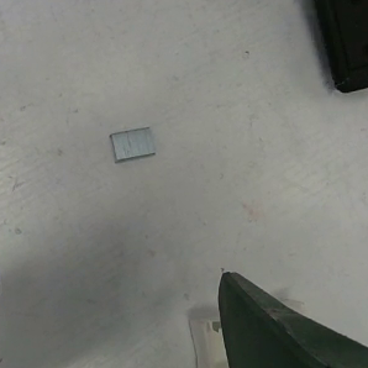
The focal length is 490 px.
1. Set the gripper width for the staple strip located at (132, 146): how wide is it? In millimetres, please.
14 mm.
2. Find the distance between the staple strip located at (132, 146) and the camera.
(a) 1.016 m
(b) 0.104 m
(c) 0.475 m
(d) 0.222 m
(d) 0.222 m
